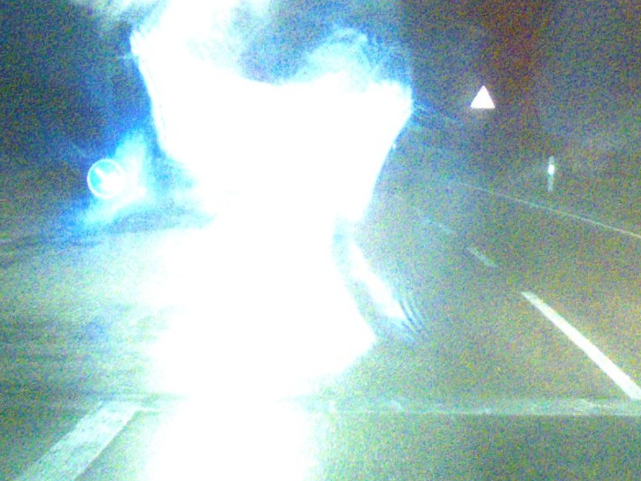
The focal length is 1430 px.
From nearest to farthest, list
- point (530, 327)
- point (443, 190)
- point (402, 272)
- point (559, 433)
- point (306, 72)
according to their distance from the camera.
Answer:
1. point (559, 433)
2. point (530, 327)
3. point (402, 272)
4. point (306, 72)
5. point (443, 190)

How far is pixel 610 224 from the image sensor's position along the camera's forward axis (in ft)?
84.8

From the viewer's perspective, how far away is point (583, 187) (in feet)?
110

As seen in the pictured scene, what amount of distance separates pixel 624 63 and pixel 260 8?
62.4ft

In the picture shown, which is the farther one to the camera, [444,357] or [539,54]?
[539,54]

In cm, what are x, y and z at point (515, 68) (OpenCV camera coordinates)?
(686, -575, 4971)

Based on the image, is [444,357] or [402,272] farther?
[402,272]

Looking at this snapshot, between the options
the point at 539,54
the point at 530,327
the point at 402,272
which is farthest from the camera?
the point at 539,54

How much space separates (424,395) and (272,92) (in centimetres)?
2377

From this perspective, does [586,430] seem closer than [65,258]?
Yes

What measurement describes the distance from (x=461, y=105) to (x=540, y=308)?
37.5 m

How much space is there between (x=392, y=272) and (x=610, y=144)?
16.1 meters

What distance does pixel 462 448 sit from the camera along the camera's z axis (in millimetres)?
7379

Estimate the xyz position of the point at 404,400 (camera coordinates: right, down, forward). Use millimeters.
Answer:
(499, 898, 8491)

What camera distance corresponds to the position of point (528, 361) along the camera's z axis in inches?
400

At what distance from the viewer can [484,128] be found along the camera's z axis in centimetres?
4999

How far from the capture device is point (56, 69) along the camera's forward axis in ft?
78.3

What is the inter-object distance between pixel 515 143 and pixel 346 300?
36794mm

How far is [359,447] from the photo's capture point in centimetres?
751

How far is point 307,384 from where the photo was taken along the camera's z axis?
9.19 meters

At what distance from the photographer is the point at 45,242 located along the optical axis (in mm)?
23910

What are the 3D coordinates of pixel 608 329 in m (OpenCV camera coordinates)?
(2.36, 0.69, 11.60)

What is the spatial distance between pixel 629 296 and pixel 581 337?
3.18 meters
